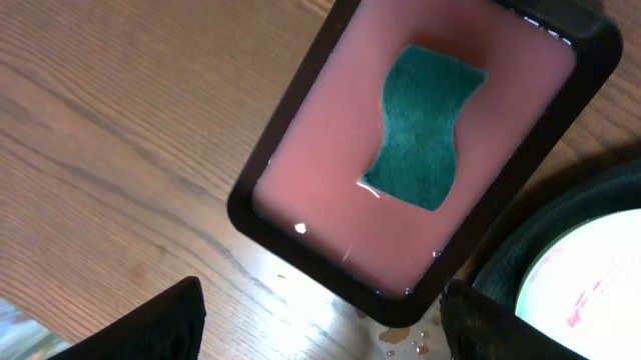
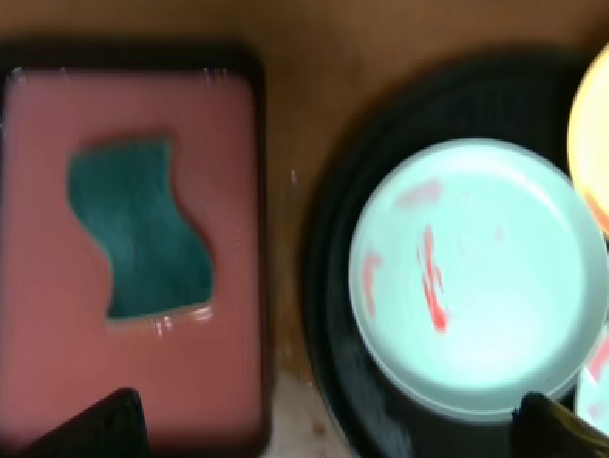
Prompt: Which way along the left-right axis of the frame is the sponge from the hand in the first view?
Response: Right.

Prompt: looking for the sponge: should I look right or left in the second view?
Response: Left.

